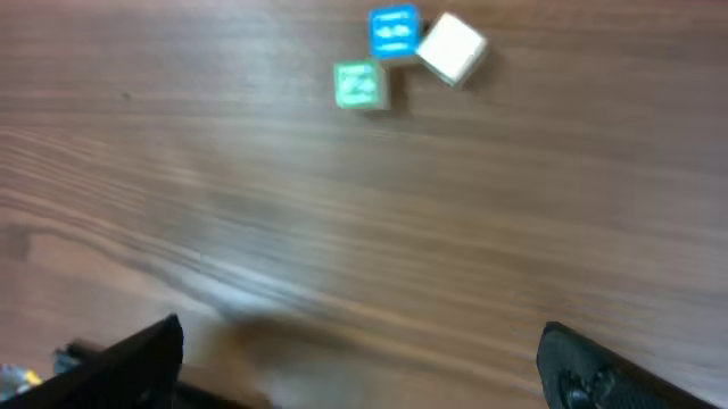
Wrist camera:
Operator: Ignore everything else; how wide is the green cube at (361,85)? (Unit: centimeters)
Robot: 3.7
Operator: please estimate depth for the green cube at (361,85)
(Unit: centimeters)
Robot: 25.0
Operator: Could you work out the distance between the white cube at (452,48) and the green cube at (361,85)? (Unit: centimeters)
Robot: 6.3
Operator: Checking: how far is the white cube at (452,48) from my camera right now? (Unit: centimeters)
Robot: 23.0
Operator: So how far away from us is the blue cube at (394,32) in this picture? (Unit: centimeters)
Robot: 23.9
